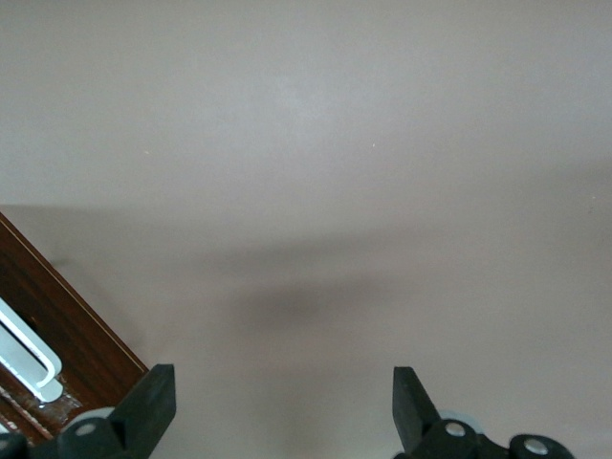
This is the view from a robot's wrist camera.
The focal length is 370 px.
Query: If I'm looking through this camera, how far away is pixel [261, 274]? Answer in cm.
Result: Approximately 60.7 cm.
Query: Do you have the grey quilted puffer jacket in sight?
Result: No.
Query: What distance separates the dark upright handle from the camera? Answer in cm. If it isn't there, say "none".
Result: none
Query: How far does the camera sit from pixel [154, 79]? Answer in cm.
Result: Approximately 53.2 cm.
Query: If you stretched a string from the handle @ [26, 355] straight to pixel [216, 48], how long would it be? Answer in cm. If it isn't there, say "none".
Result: Approximately 46.5 cm.
